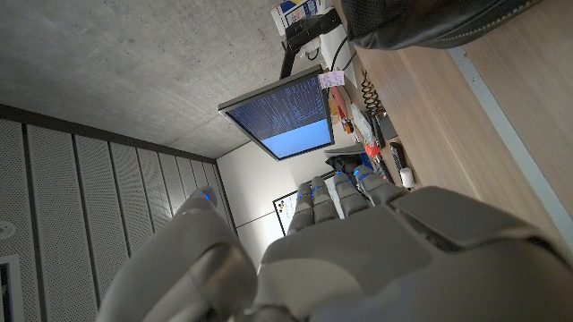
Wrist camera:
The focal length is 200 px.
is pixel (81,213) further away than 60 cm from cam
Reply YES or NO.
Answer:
YES
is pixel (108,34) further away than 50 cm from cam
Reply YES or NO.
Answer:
YES
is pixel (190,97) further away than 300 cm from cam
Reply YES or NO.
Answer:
NO
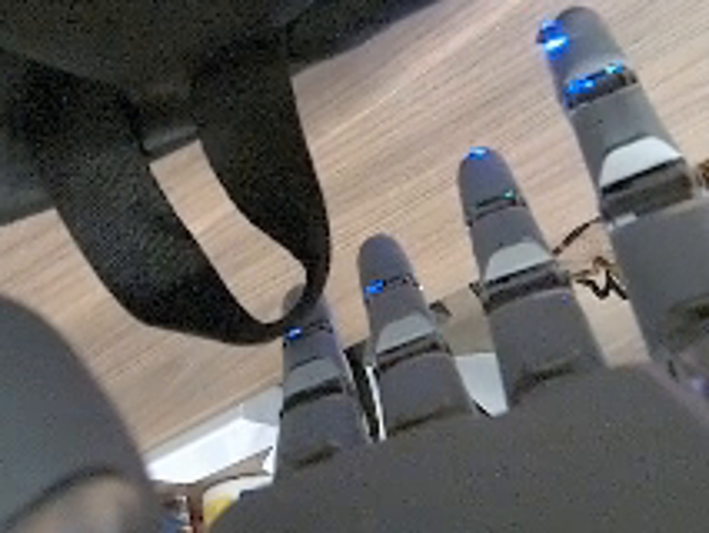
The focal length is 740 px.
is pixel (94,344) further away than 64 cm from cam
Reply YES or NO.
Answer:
NO
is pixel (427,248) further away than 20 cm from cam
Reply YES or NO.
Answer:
YES
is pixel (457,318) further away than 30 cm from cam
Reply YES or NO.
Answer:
YES
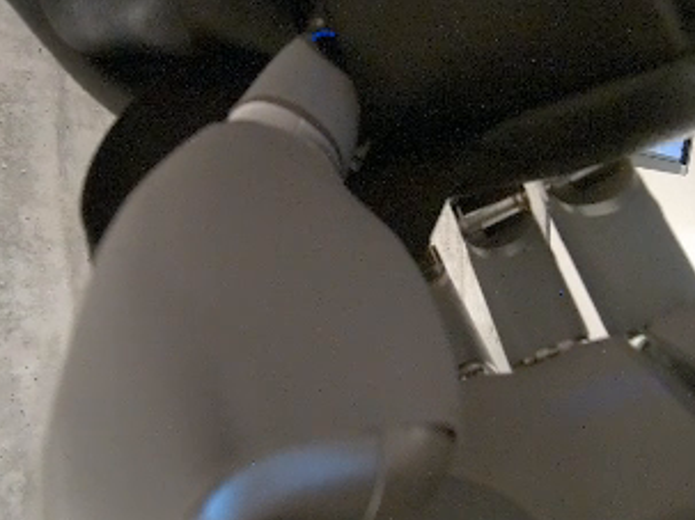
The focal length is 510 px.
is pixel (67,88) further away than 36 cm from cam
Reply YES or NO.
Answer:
YES
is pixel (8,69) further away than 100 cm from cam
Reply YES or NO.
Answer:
NO
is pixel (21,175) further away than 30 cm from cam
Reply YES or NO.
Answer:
YES
